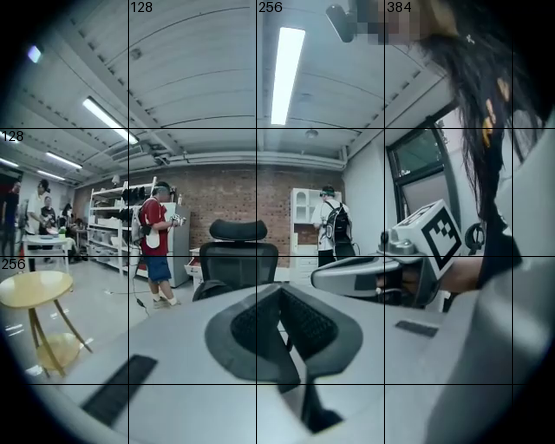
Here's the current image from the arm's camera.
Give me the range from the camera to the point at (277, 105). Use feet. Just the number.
4.0
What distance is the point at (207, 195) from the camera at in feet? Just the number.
8.3
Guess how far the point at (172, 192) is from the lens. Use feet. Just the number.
7.8
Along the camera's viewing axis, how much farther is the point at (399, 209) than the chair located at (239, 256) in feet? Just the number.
2.5
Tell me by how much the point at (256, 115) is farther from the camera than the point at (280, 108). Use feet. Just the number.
0.9
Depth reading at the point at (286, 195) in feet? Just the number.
8.7
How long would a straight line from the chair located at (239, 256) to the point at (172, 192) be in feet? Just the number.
8.8
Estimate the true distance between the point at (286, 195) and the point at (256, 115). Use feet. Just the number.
5.0
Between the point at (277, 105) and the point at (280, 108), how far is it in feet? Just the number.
0.2
